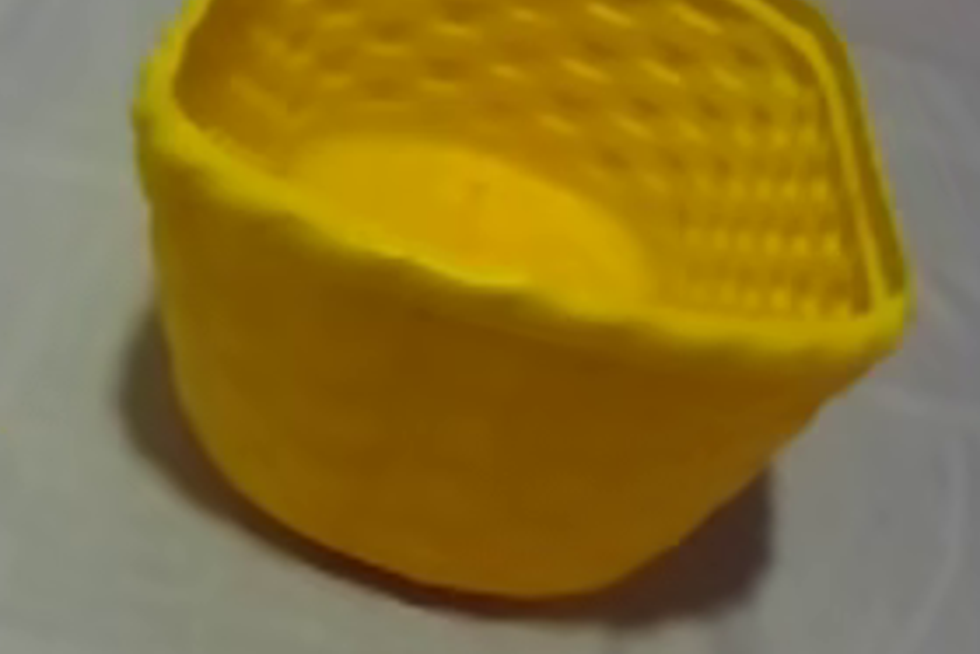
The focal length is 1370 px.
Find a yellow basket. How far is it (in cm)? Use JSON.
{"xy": [600, 354], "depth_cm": 26.1}
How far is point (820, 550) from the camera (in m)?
0.38
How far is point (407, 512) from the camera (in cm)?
31.0
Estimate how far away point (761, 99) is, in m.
0.41
